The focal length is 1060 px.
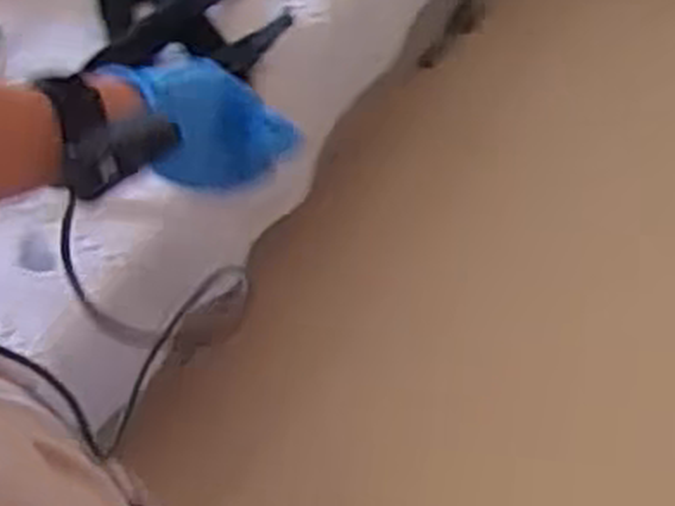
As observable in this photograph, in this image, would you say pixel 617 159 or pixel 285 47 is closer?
pixel 285 47

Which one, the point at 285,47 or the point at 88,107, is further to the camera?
the point at 285,47

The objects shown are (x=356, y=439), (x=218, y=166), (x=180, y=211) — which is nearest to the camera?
(x=218, y=166)

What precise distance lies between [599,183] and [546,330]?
0.244 m

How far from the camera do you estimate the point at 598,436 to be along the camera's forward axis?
1.621 metres

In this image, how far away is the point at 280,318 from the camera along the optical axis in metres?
1.616

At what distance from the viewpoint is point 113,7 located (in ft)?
3.792

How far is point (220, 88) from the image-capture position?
0.704 meters

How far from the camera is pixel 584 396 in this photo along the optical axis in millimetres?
1637

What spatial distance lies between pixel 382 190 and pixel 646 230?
1.346ft

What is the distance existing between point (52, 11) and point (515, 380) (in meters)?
0.895

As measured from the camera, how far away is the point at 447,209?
164.6cm

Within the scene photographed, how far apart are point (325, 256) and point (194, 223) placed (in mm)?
549

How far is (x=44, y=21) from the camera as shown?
116.0 centimetres

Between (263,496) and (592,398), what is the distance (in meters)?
0.522

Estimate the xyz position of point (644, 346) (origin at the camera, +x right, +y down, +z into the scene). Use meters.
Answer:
(0.472, 0.142, 1.631)

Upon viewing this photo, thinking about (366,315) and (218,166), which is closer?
(218,166)

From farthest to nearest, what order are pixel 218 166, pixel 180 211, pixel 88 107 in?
pixel 180 211
pixel 218 166
pixel 88 107

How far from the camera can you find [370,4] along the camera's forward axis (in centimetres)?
119.4

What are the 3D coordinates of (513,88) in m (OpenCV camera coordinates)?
(0.279, -0.260, 1.661)

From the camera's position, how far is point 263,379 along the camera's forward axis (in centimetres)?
160.0

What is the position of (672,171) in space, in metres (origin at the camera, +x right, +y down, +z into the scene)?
(0.517, -0.125, 1.623)

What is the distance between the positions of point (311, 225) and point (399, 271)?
0.508ft
